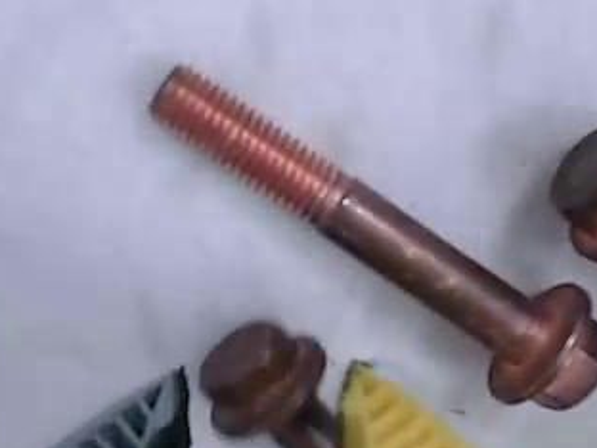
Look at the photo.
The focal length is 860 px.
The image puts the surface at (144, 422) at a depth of 11 centimeters.
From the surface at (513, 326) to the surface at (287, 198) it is 4 centimeters.
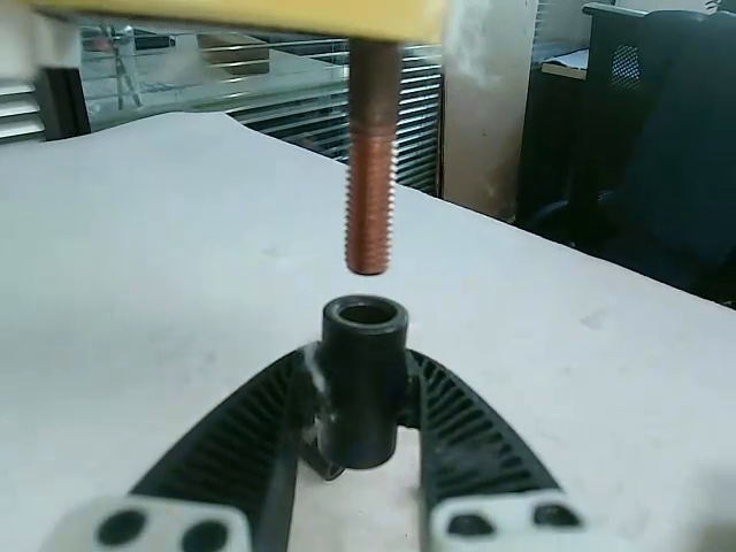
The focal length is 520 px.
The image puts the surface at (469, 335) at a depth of 36 centimeters.
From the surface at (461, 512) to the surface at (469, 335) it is 28 centimeters.
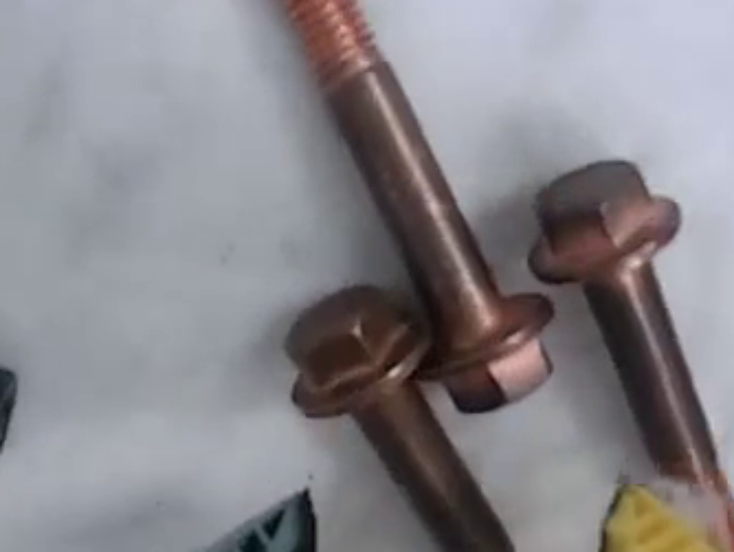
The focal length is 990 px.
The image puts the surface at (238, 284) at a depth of 14 centimeters.
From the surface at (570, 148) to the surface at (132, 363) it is 7 centimeters.
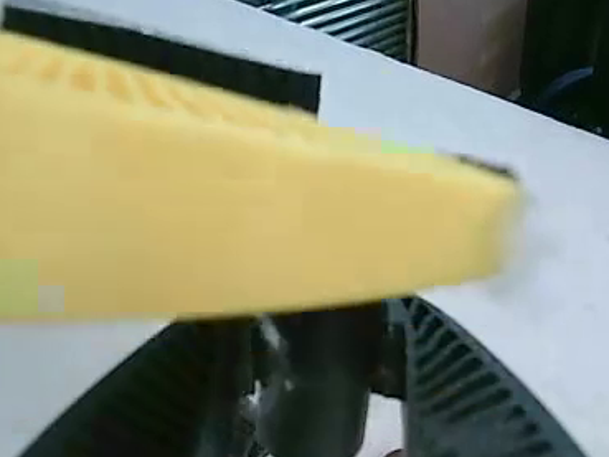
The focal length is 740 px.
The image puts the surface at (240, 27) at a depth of 57 centimeters.
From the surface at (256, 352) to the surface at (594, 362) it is 23 centimeters.
